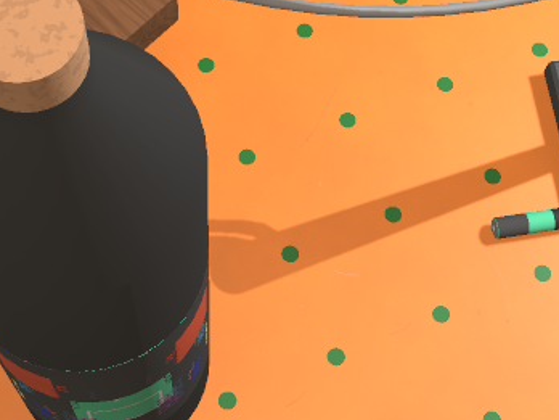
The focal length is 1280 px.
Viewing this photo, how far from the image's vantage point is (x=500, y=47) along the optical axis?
2.170 ft

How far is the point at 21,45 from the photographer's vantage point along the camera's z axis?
0.300 m

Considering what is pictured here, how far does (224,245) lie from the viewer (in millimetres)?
615

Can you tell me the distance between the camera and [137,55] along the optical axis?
0.369 meters

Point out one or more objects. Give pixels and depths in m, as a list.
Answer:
- bottle [69,214]: 0.339 m
- battery [538,221]: 0.616 m

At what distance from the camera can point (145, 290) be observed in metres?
0.377

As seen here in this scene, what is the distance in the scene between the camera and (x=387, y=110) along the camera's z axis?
0.645m

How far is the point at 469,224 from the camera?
2.049 feet

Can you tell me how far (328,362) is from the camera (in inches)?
23.46
